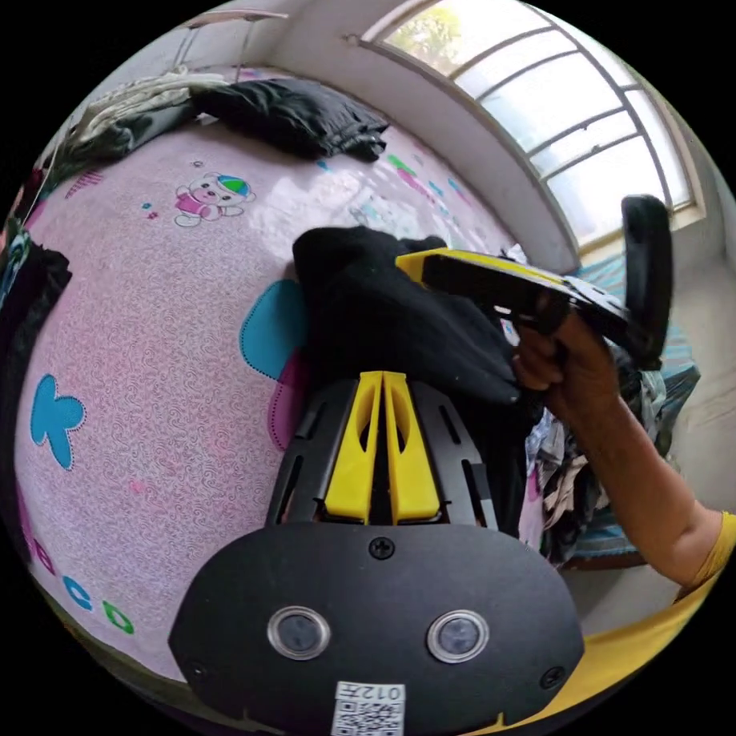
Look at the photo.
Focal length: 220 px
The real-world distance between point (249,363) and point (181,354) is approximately 6.3 centimeters.
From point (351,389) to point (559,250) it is 202.3 centimeters.
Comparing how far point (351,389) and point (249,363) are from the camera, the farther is point (249,363).
